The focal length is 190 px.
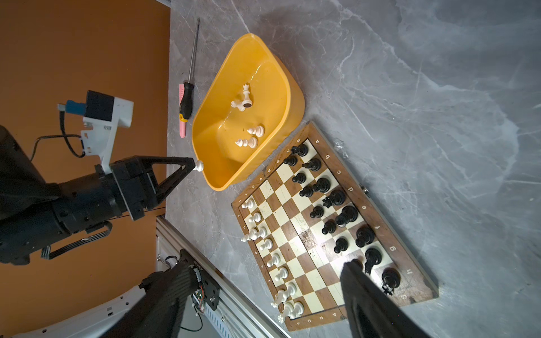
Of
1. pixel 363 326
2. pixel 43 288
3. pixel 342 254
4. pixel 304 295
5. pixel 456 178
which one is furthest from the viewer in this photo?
pixel 43 288

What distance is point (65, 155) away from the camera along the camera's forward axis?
20.48 inches

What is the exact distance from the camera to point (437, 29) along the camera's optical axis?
0.199 meters

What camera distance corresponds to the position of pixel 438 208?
206 millimetres

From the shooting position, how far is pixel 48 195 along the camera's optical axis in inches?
7.32

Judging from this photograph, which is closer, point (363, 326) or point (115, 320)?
point (363, 326)

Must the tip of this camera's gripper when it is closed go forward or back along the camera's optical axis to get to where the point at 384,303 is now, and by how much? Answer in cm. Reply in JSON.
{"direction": "back", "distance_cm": 2.8}

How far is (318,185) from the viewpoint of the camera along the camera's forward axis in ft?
0.821

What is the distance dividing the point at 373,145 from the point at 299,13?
0.226 metres

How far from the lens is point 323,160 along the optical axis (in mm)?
271

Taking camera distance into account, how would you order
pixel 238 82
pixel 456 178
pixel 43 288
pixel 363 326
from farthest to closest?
pixel 43 288 > pixel 238 82 > pixel 456 178 > pixel 363 326

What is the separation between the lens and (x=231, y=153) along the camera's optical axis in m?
0.423

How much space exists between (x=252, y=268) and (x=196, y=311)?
0.318 metres

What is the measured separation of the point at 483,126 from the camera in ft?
0.597

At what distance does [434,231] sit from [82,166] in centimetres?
79.3

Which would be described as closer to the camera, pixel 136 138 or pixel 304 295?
pixel 304 295

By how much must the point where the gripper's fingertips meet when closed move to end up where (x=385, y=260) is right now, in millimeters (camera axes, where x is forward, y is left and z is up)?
(133, -146, -58)

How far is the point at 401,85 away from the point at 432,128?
5.7 centimetres

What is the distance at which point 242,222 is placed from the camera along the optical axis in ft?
1.282

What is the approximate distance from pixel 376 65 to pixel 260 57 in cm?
18.8

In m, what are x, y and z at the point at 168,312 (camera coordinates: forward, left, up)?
(0.078, 0.039, -0.057)

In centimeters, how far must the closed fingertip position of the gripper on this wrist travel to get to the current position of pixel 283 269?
25.9

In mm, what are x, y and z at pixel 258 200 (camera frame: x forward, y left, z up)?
(358, 10, -65)

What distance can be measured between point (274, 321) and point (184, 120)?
1.609 feet

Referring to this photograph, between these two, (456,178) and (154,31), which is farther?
(154,31)

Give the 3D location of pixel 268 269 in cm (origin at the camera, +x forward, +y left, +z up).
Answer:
(35.1, -0.8, -18.3)

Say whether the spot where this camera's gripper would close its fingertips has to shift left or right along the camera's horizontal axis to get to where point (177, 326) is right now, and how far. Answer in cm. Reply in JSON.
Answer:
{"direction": "left", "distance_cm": 3.7}
